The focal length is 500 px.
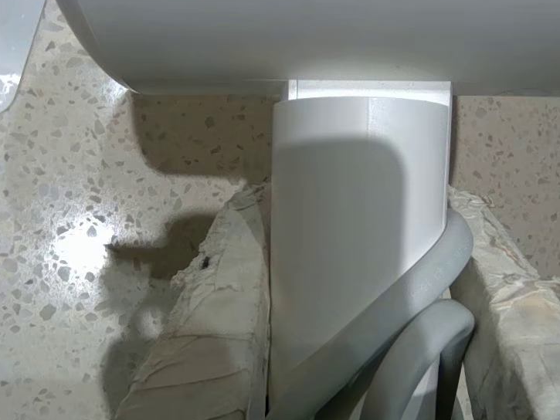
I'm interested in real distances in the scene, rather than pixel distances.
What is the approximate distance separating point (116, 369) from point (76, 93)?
0.328 ft

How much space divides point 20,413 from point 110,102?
112mm

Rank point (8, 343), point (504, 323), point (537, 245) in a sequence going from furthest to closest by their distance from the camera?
point (537, 245) > point (8, 343) > point (504, 323)

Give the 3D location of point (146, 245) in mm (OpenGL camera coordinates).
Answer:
(-49, -13, -186)

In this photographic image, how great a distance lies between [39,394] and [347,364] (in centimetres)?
12.7

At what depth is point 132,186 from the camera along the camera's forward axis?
18.7cm

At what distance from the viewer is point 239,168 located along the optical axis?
197 mm

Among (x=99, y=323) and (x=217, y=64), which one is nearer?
(x=217, y=64)

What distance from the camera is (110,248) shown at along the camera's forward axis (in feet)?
0.601

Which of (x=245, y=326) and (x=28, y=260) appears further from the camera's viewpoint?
(x=28, y=260)

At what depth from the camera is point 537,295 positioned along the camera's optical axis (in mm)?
92

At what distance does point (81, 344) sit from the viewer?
0.177m

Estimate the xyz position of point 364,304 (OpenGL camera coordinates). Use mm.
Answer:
(16, -18, -94)

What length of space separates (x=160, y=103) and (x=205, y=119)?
0.017 m

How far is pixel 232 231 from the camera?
0.112m

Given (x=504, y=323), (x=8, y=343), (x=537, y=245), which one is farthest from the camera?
(x=537, y=245)

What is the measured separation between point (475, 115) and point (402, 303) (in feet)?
0.503

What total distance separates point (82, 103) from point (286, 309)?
12.7 centimetres

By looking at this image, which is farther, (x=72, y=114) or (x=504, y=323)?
(x=72, y=114)

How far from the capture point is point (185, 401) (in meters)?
0.074

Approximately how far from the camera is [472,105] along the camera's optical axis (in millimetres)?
217

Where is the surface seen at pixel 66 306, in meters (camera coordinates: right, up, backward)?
(-0.074, -0.034, -0.177)

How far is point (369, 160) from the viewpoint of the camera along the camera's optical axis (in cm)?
9.3
